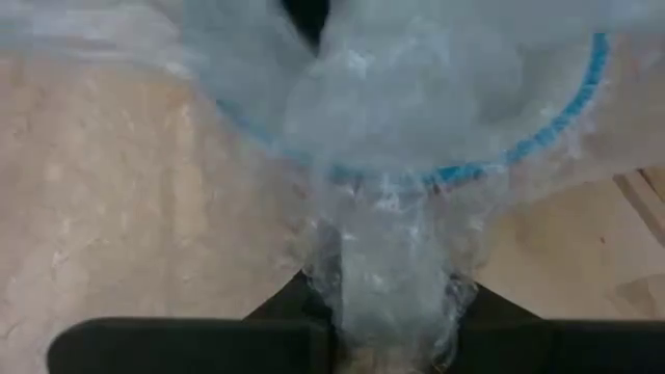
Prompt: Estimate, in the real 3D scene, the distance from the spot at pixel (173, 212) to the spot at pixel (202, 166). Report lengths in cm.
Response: 2.6 cm

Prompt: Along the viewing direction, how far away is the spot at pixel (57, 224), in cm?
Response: 15.2 cm

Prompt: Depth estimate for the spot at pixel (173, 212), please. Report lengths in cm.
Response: 15.2 cm

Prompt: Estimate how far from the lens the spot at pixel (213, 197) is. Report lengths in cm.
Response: 15.7 cm

